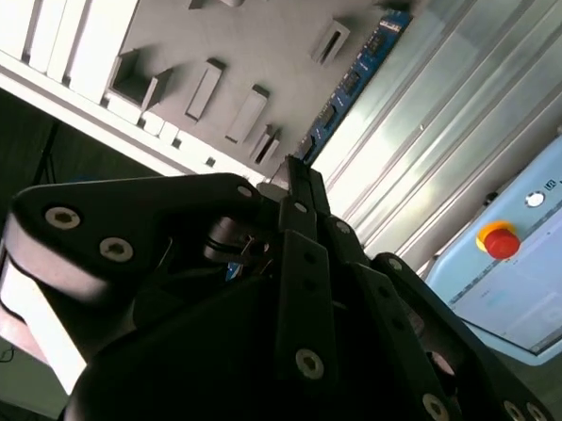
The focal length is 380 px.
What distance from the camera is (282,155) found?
14.91 inches

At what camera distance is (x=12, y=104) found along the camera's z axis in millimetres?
1208

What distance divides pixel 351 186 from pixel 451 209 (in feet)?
0.370

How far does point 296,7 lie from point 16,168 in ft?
4.618

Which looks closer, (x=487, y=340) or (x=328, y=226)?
(x=328, y=226)

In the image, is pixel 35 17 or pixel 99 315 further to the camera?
pixel 35 17

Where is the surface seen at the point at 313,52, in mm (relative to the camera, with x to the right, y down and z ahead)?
(29, -140, 329)

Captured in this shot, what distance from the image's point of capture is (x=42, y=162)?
1166 mm

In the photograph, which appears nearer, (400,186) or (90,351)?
(90,351)

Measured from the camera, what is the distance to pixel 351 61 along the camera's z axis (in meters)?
0.333

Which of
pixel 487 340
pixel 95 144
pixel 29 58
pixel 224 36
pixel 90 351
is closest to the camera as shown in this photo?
pixel 90 351

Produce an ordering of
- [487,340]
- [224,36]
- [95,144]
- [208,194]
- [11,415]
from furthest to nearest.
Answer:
[11,415] → [95,144] → [487,340] → [224,36] → [208,194]

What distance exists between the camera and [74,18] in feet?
1.077

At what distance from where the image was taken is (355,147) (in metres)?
0.378

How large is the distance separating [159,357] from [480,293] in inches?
17.05

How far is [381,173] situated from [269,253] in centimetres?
31.1

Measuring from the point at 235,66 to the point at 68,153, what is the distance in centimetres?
117.5

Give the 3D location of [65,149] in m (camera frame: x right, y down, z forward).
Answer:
(-0.748, -0.213, 1.271)

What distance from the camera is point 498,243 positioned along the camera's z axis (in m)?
0.357

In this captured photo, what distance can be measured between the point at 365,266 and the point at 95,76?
0.346m

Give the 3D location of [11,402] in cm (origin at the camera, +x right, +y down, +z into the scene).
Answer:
(-135.2, 96.7, 182.4)

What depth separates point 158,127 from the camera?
37.7 centimetres

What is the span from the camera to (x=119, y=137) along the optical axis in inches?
15.09
